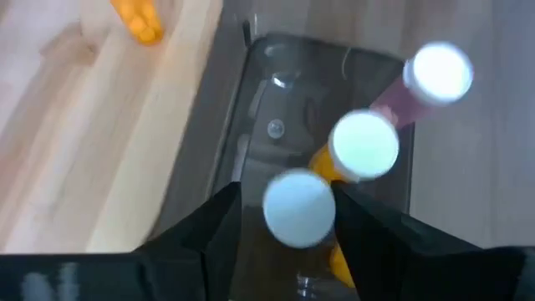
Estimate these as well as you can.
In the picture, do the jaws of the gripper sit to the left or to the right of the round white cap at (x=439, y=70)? left
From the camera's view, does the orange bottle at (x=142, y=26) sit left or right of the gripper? left
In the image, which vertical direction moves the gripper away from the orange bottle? down
